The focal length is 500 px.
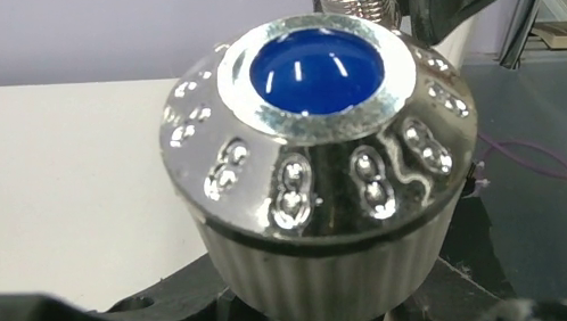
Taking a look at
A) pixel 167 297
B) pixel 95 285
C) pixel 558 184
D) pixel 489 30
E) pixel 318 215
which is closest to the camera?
pixel 318 215

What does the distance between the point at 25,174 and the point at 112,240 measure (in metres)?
0.18

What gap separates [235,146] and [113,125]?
781 mm

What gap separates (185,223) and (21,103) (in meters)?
0.38

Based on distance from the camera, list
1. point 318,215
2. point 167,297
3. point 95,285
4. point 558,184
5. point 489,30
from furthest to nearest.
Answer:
point 489,30
point 558,184
point 95,285
point 167,297
point 318,215

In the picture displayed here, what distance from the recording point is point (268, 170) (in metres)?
0.06

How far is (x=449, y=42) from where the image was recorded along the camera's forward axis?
21.16 inches

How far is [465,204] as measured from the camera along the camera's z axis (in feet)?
2.16

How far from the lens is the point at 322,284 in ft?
0.21

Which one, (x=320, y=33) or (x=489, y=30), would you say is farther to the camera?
(x=489, y=30)

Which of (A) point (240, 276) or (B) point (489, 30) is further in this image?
(B) point (489, 30)

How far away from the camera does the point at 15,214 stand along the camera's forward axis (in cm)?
68.9

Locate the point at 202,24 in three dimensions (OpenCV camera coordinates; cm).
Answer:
(-13.4, -23.0, 85.5)

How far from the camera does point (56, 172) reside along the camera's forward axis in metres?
0.74

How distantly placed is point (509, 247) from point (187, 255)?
0.41 m

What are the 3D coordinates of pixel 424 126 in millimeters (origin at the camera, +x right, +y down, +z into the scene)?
(17, -4, 59)

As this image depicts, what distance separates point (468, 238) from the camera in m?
0.62

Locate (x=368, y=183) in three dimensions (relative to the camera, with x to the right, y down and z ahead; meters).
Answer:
(0.010, 0.003, 0.056)

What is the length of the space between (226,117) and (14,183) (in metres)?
0.75

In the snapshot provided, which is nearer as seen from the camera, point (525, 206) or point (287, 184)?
point (287, 184)

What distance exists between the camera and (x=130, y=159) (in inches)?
29.55

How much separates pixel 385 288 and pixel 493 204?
0.66 m

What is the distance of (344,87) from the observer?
0.07 m
